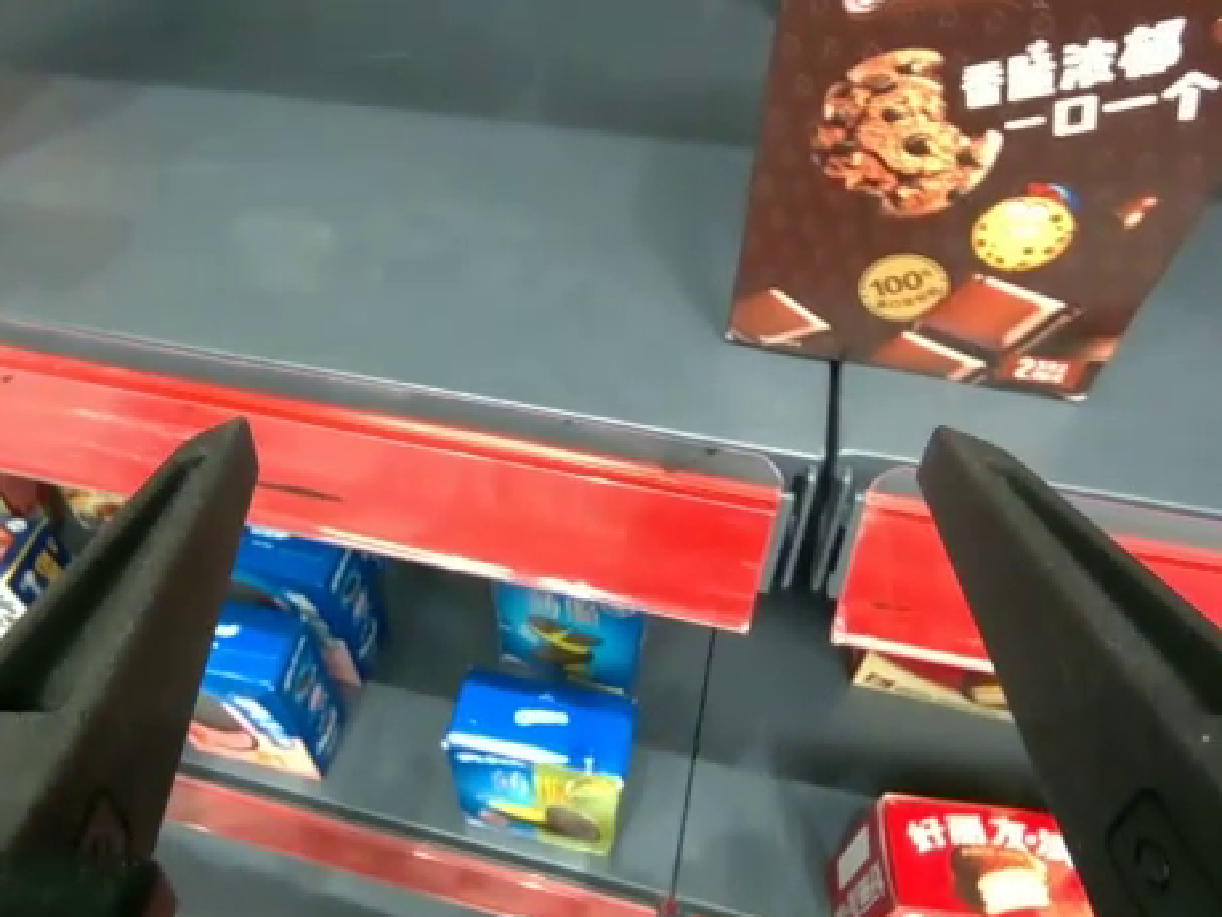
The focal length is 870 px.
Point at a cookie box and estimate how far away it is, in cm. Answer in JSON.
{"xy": [540, 734], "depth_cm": 47.7}
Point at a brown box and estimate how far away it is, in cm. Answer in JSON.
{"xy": [1005, 136], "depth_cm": 17.2}
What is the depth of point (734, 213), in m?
0.28
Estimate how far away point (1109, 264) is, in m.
0.19
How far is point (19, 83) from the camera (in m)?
0.36
